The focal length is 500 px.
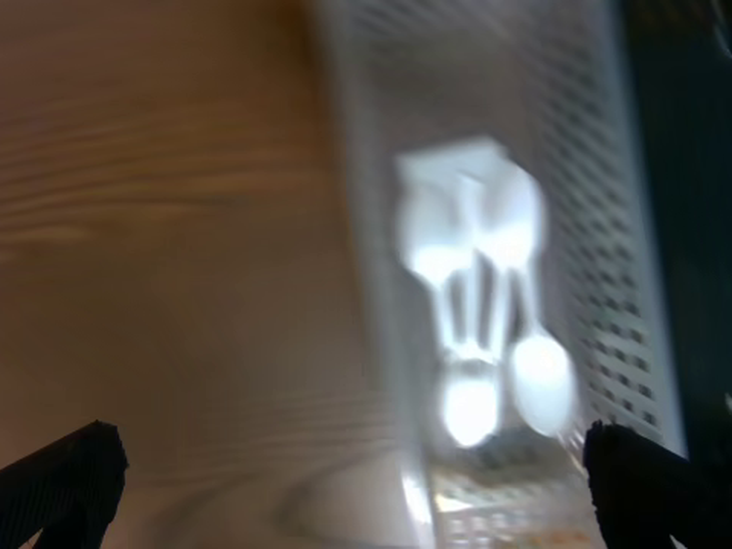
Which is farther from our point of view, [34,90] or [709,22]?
[34,90]

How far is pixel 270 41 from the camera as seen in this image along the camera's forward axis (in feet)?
1.058

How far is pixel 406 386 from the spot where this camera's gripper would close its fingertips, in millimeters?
237

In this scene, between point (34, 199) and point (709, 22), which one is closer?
point (709, 22)

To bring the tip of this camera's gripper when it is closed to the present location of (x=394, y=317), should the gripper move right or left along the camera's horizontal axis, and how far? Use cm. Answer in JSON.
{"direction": "right", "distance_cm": 2.2}

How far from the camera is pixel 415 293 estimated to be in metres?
0.325

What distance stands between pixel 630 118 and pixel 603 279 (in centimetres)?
10.2

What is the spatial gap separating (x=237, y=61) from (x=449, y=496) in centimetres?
32.0

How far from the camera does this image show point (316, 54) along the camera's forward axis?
12.66 inches

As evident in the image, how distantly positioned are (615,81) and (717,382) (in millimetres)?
198

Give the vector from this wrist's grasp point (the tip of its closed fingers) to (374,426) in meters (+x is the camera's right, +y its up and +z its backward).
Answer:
(0.009, -0.067, -0.234)

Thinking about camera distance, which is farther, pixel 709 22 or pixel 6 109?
pixel 6 109

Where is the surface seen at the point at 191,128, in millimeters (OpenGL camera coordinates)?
(-117, 98, -327)

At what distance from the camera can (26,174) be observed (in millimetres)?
333

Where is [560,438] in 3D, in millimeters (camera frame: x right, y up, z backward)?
(125, -106, -322)

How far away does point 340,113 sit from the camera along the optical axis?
322mm

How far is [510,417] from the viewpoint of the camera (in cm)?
32.4

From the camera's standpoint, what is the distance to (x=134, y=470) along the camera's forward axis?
338 mm

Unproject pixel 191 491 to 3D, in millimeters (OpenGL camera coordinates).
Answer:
(-121, -150, -337)

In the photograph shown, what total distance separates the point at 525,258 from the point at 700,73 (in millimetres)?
155

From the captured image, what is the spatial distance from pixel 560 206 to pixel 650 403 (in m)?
0.137

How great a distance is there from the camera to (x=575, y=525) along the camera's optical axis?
0.324 metres

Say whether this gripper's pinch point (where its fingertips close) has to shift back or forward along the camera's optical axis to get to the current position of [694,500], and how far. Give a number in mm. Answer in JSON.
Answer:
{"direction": "back", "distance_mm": 27}

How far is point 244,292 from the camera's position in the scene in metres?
0.330

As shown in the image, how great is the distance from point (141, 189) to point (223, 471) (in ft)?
0.658
